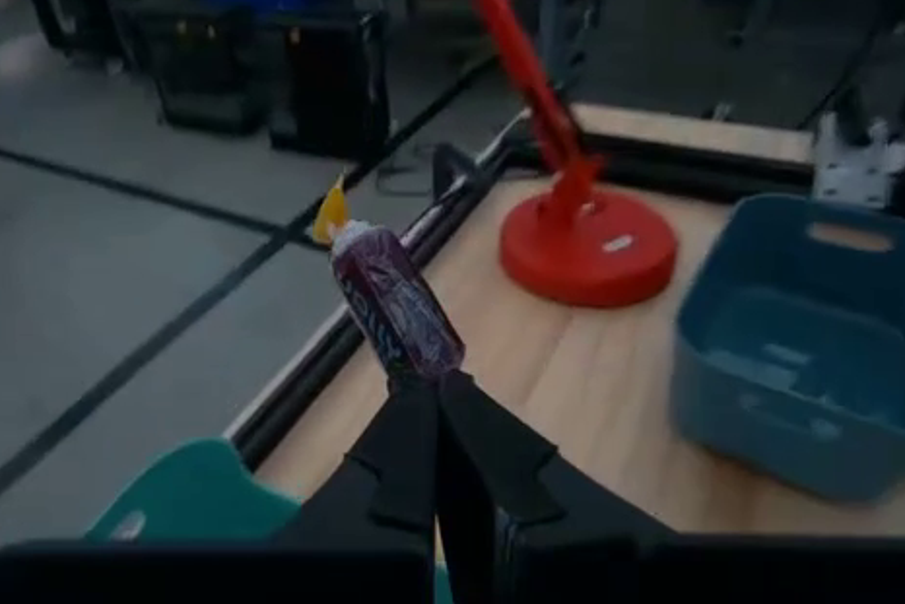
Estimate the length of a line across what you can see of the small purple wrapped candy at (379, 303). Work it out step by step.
Physical size ~ 1.4 cm
Edges: (355, 318), (424, 278)
Apparent size = sqrt((424 - 355)**2 + (318 - 278)**2) = 80 px
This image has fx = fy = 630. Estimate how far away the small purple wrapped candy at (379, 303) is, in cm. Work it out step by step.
Depth = focal length * physical size / apparent size = 630 * 1.4 / 80 = 11.0 cm
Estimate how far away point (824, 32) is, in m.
3.135
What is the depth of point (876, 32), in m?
2.997
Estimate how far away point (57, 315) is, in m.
1.922
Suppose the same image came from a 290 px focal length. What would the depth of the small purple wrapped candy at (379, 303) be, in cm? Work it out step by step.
Depth = focal length * physical size / apparent size = 290 * 1.4 / 80 = 5.1 cm
